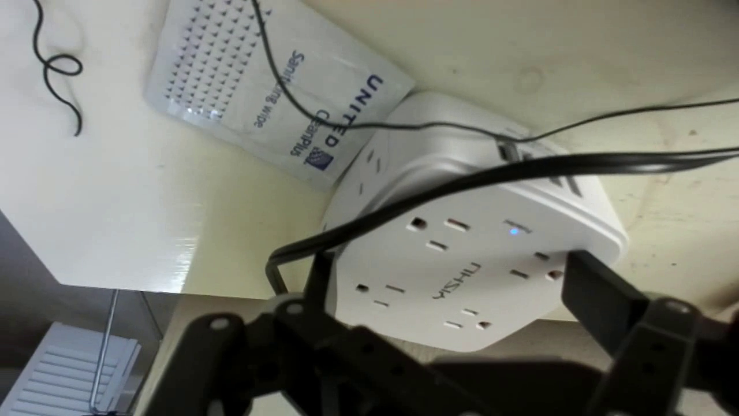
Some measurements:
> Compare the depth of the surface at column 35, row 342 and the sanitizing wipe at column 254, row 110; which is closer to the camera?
sanitizing wipe at column 254, row 110
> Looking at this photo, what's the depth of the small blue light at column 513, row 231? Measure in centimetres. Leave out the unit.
14.5
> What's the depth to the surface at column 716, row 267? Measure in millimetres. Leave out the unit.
223
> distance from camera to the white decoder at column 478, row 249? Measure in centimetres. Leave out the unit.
15.4
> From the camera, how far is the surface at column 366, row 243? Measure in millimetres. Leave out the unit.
153
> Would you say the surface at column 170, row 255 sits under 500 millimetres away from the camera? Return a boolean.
True
